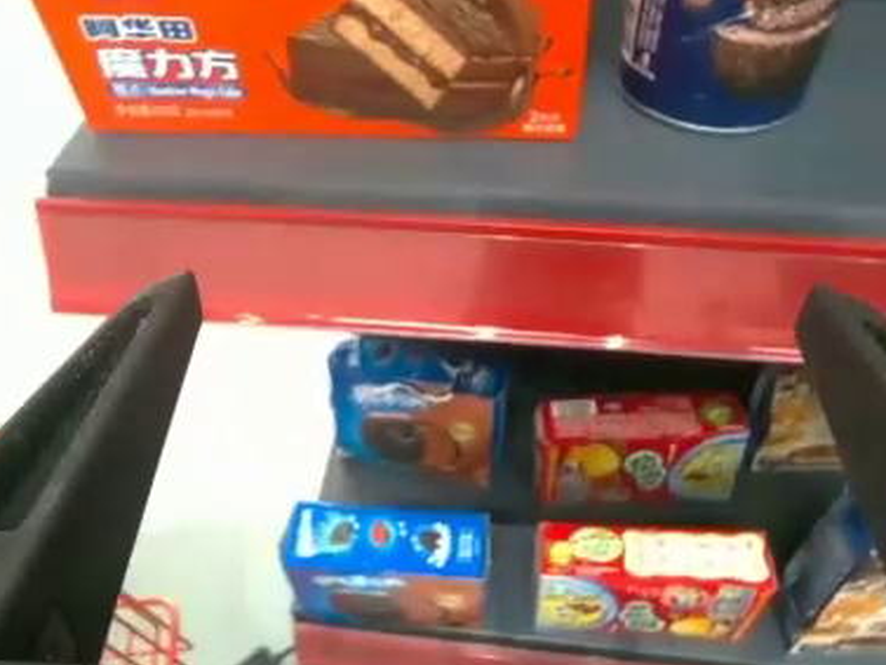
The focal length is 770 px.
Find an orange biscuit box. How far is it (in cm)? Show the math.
Pixel: (311, 24)
Endpoints: (50, 29), (588, 29)
Span in pixels = 588 − 50 = 538 px
True span ≈ 16.9 cm
Depth = focal length × true span / span in pixels = 770 × 16.9 / 538 = 24.2 cm
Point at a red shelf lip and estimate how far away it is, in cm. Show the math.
Pixel: (628, 283)
Endpoints: (611, 343), (617, 226)
Span in pixels = √((617 − 611)² + (343 − 226)²) = 117 px
True span ≈ 3.8 cm
Depth = focal length × true span / span in pixels = 770 × 3.8 / 117 = 25.0 cm
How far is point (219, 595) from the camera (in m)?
1.126
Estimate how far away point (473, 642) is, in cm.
53.6
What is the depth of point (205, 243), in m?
0.251
